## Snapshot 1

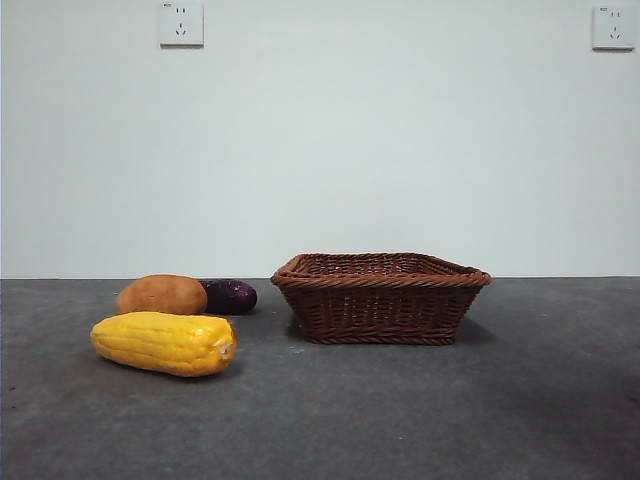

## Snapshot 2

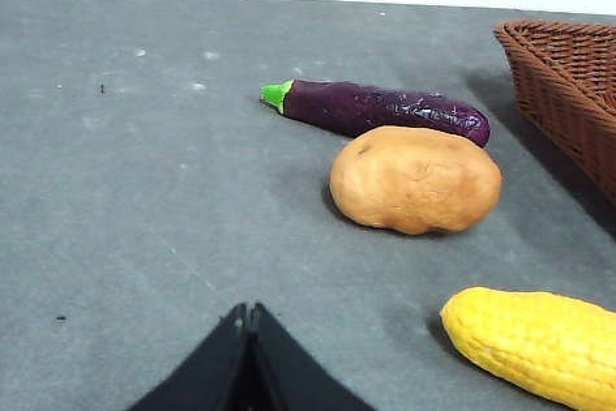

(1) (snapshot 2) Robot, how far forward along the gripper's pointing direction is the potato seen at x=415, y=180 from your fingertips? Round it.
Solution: ~19 cm
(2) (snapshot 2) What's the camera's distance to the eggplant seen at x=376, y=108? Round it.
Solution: ~42 cm
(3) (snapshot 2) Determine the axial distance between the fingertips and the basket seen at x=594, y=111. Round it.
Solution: ~25 cm
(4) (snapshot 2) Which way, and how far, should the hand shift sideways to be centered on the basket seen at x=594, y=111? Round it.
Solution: 22 cm right
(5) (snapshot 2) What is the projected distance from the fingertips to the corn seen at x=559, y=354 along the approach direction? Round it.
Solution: ~9 cm
